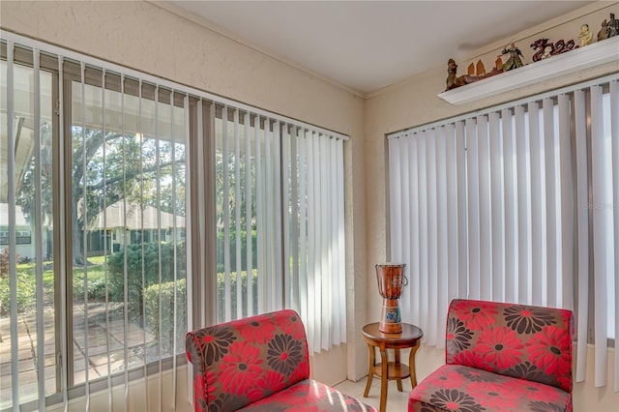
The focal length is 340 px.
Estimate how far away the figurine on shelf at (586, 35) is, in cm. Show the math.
Opposite edges: (584, 23), (586, 45)
Actual size ≈ 12.3 cm
Size in the image = √((586 − 584)² + (45 − 23)²) = 22 px
Depth = focal length × actual size ÷ size in the image = 340 × 12.3 ÷ 22 = 190.1 cm
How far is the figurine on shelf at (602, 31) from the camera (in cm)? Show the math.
Opposite edges: (604, 19), (601, 40)
Actual size ≈ 11.9 cm
Size in the image = √((604 − 601)² + (40 − 19)²) = 21 px
Depth = focal length × actual size ÷ size in the image = 340 × 11.9 ÷ 21 = 192.7 cm
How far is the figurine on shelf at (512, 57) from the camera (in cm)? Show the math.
Opposite edges: (511, 42), (511, 70)
Actual size ≈ 17.8 cm
Size in the image = 70 − 42 = 28 px
Depth = focal length × actual size ÷ size in the image = 340 × 17.8 ÷ 28 = 216.1 cm
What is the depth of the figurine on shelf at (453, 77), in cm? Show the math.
Opposite edges: (451, 58), (450, 90)
Actual size ≈ 23.2 cm
Size in the image = √((451 − 450)² + (90 − 58)²) = 32 px
Depth = focal length × actual size ÷ size in the image = 340 × 23.2 ÷ 32 = 246.5 cm
